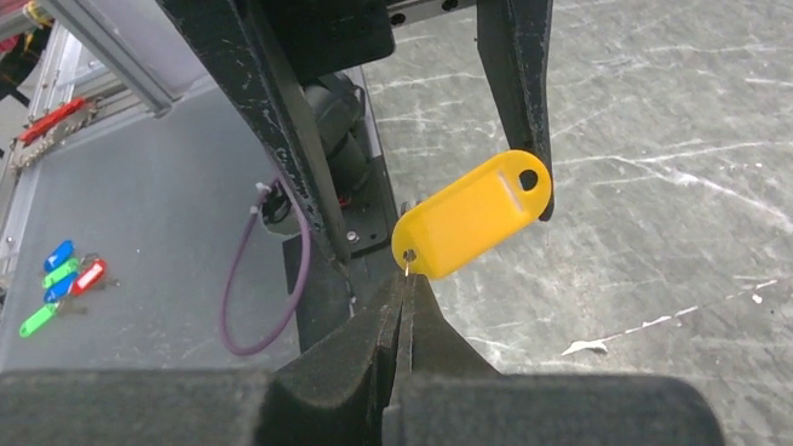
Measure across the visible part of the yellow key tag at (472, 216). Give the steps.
Physical size ≈ 2.1 cm
Endpoints: (452, 184), (491, 246)
Apparent size = √((491 − 452)² + (246 − 184)²) = 73 px
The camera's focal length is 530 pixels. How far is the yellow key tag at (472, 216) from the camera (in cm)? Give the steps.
Depth = focal length × physical size ÷ apparent size = 530 × 2.1 ÷ 73 = 15.2 cm
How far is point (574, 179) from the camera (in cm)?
50.3
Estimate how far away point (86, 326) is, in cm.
58.2
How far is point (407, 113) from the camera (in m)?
0.615
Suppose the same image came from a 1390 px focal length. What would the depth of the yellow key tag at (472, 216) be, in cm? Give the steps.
Depth = focal length × physical size ÷ apparent size = 1390 × 2.1 ÷ 73 = 40.0 cm
